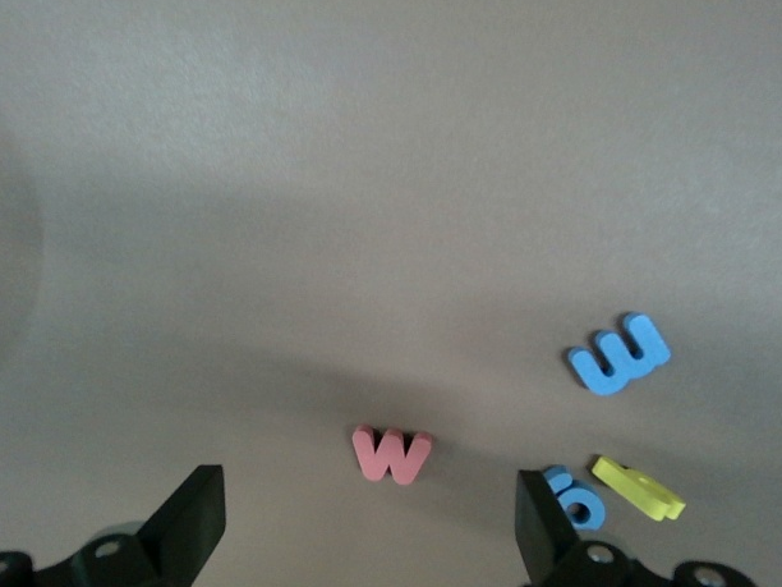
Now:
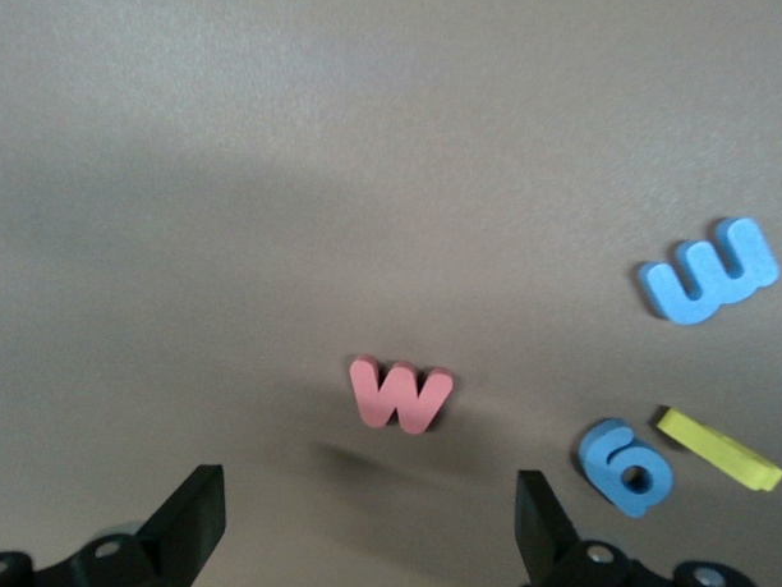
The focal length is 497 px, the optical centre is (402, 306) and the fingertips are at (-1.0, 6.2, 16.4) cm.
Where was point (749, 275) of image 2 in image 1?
[648, 357]
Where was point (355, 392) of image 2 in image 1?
[357, 454]
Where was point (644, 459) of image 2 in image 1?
[582, 497]
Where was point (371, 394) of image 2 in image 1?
[369, 456]
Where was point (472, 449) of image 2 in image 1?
[450, 494]
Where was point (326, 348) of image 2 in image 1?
[332, 419]
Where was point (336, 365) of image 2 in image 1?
[341, 432]
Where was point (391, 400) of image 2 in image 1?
[385, 460]
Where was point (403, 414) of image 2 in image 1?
[395, 470]
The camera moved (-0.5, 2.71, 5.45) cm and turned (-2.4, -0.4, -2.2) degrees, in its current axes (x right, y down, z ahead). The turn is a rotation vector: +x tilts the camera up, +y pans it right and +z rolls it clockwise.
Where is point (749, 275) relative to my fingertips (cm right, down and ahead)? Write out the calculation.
Match in image 1: (648, 357)
Lens distortion: small
Without the rotation = (648, 357) rotated by (2.4, 0.4, 2.2) degrees = (650, 346)
Shift in x = 650 - 749 = -99 px
Pixels from centre = 650 - 402 = 248 px
Depth = (focal length · move right - pixels from centre · move ahead) / shift = (497 · (-0.5) - 248 · 5.45) / (-99) = (-248.5 - 1351.6) / (-99) = -1600.1 / (-99) = 16.2 cm
Right of the camera = (x - centre x) · depth / focal length = (749 - 402) · 16.2 / 497 = 11.3 cm
Down from the camera = (y - centre y) · depth / focal length = (275 - 306) · 16.2 / 497 = -1.0 cm
From the fingertips = (right, down, depth) - fingertips = (11.3, -1.0, 16.2) - (-1.0, 6.2, 16.4) = (12.3, -7.2, -0.2) cm
Between the fingers? no
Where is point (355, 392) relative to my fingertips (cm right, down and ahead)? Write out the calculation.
Match in image 1: (357, 454)
Lens distortion: small
Without the rotation = (357, 454) rotated by (2.4, 0.4, 2.2) degrees = (356, 430)
Shift in y = 430 - 392 = 38 px
Pixels from centre = 430 - 306 = 124 px
Depth = (focal length · move down - pixels from centre · move ahead) / shift = (497 · 2.71 - 124 · 5.45) / 38 = (1346.87 - 675.8) / 38 = 671.07 / 38 = 17.7 cm
Right of the camera = (x - centre x) · depth / focal length = (355 - 402) · 17.7 / 497 = -1.7 cm
Down from the camera = (y - centre y) · depth / focal length = (392 - 306) · 17.7 / 497 = 3.1 cm
From the fingertips = (right, down, depth) - fingertips = (-1.7, 3.1, 17.7) - (-1.0, 6.2, 16.4) = (-0.7, -3.1, 1.3) cm
Between the fingers? no
